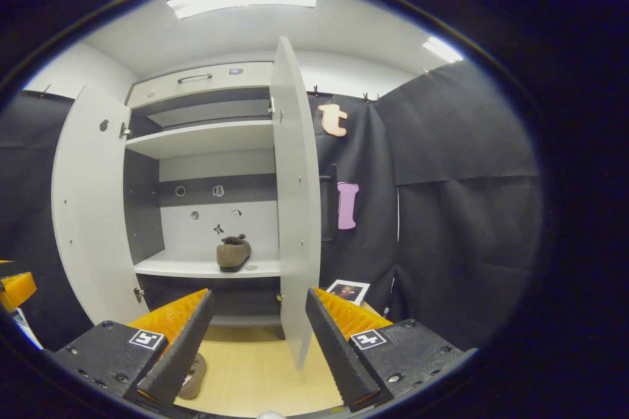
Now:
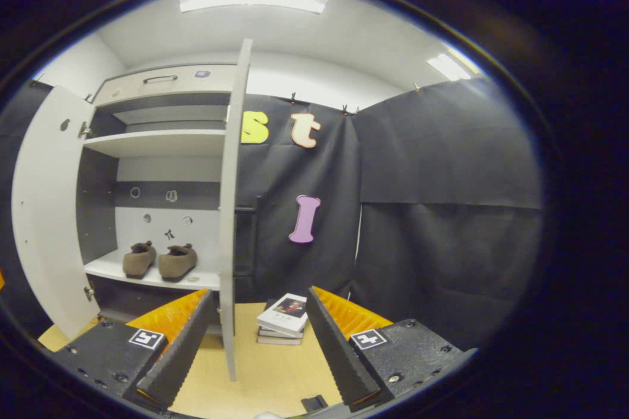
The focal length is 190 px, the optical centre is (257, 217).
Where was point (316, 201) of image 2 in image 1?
[355, 187]
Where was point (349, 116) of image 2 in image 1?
[371, 103]
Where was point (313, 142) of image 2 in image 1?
[343, 130]
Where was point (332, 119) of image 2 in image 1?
[356, 107]
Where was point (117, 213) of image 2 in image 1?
[162, 213]
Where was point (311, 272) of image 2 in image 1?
[358, 257]
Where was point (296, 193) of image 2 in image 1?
[335, 181]
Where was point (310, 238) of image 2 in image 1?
[353, 224]
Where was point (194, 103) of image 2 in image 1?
[231, 99]
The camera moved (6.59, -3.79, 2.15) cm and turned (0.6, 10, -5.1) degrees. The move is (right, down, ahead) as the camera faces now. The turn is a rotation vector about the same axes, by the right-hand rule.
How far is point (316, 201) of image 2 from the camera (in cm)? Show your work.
In image 1: (355, 187)
Lens distortion: too large to triangulate
Estimated depth: about 104.5 cm
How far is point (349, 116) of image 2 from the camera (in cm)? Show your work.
In image 1: (371, 103)
Lens distortion: too large to triangulate
Estimated depth: about 110.6 cm
